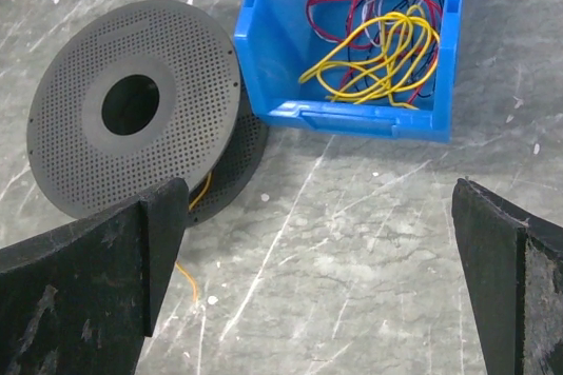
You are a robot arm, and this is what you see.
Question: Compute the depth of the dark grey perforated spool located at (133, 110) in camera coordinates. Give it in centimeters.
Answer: around 41 cm

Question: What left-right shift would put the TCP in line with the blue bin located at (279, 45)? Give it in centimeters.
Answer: 4 cm left

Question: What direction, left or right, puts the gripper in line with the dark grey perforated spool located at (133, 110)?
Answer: left

